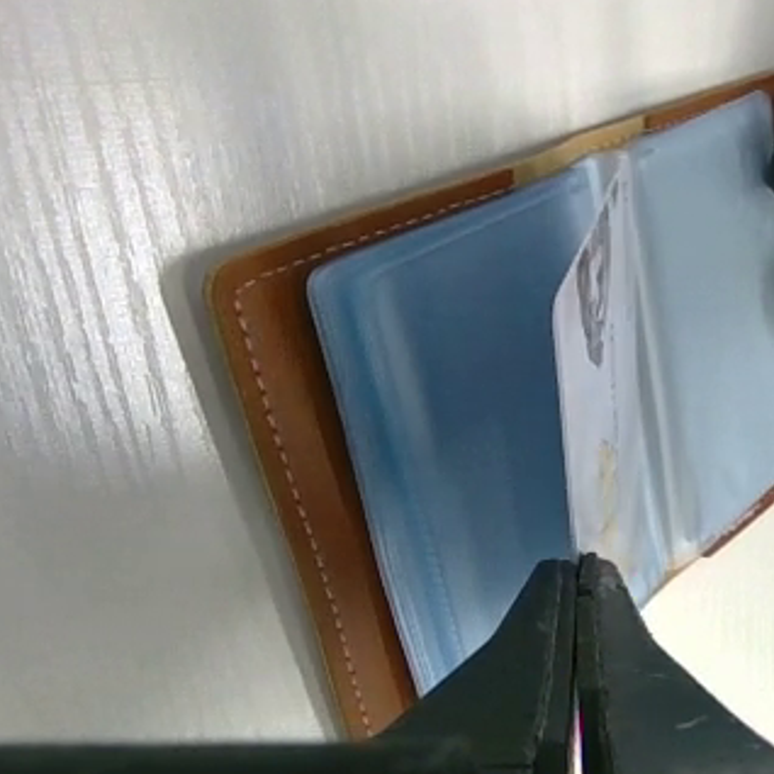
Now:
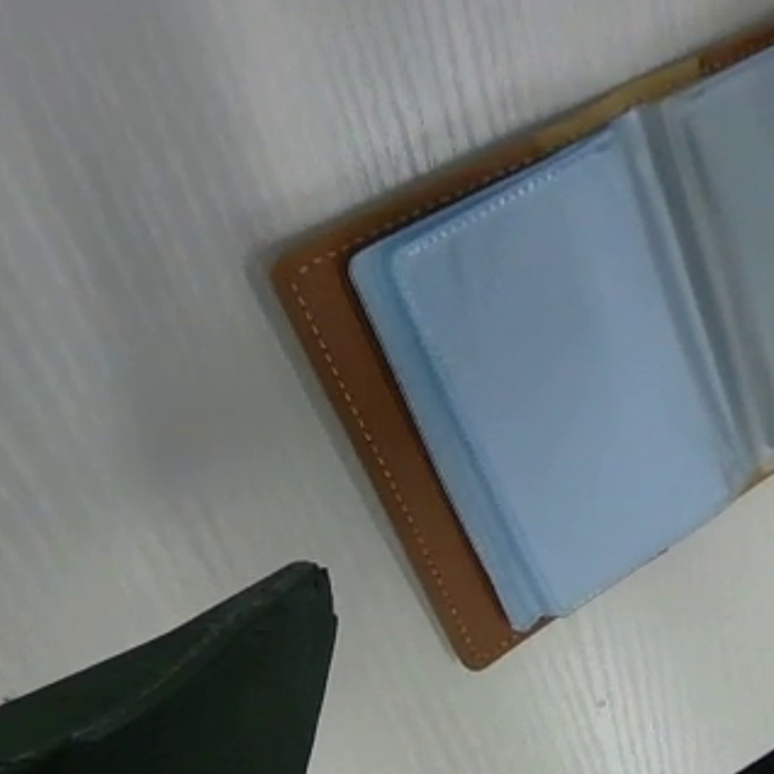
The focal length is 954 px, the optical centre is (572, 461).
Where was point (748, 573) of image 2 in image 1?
hidden
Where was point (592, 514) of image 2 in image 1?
hidden
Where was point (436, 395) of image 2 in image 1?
[384, 455]
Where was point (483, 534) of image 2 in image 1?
[421, 634]
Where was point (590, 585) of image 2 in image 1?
hidden
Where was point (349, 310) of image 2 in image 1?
[294, 339]
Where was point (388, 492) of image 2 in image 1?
[315, 581]
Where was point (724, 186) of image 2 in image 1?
[659, 251]
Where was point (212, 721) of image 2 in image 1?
on the gripper
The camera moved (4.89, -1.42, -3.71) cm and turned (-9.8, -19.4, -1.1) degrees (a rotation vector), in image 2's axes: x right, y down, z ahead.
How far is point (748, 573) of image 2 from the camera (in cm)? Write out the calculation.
Match in image 1: hidden, so can't triangulate
Estimated depth ≈ 25.7 cm
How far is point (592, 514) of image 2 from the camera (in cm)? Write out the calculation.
Match in image 1: hidden, so can't triangulate
Estimated depth ≈ 21.4 cm
